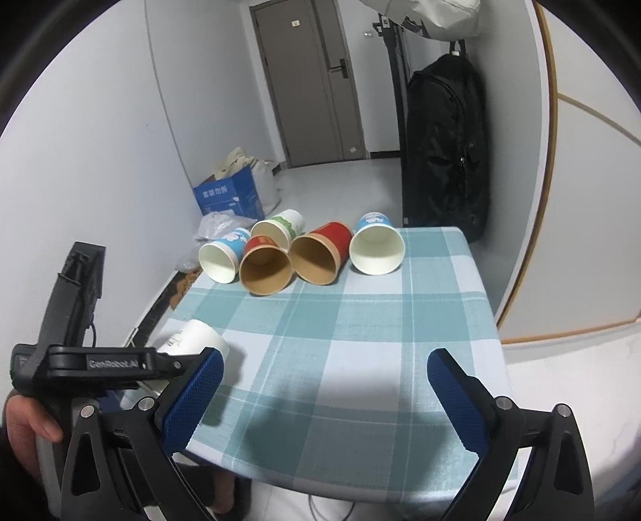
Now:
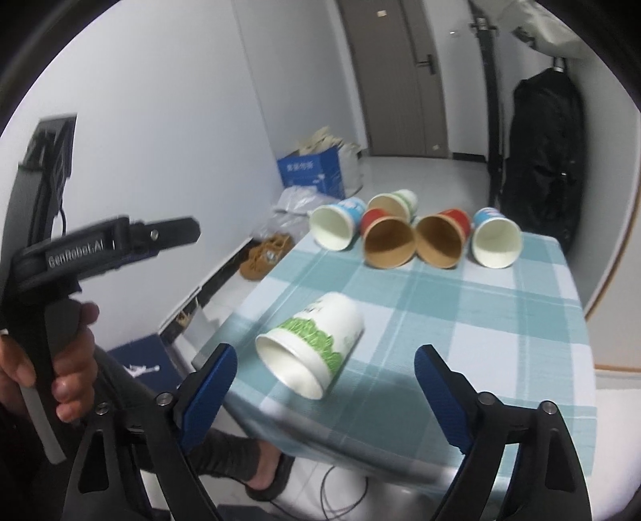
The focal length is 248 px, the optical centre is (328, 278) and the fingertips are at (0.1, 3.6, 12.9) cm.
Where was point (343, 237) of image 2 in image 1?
[231, 269]
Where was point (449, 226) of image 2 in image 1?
[320, 244]
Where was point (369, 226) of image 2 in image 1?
[243, 258]
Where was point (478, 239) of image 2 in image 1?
[359, 248]
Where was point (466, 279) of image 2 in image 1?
[347, 292]
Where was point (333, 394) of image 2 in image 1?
[223, 422]
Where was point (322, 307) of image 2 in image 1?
[181, 340]
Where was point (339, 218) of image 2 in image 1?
[222, 252]
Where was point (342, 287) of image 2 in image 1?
[228, 320]
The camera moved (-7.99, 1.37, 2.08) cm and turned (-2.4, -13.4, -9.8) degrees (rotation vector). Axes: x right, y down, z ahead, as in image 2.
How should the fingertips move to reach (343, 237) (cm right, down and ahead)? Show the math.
Same point in image 1: (231, 269)
Lens distortion: too large to triangulate
Depth ≈ 36.7 cm
Right of the camera ≈ 2.4 cm
Down from the camera ≈ -6.2 cm
From the fingertips = (right, down, depth) - fingertips = (2.4, -6.2, 36.7) - (0.1, 3.6, 12.9) = (2.3, -9.8, 23.8) cm
Is that point where the fingertips would close? no
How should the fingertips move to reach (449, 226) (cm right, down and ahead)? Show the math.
Same point in image 1: (320, 244)
Lens distortion: too large to triangulate
Depth ≈ 29.6 cm
Right of the camera ≈ 16.1 cm
Down from the camera ≈ -6.9 cm
From the fingertips = (right, down, depth) - fingertips = (16.1, -6.9, 29.6) - (0.1, 3.6, 12.9) = (16.0, -10.5, 16.7) cm
Is that point where the fingertips would close? no
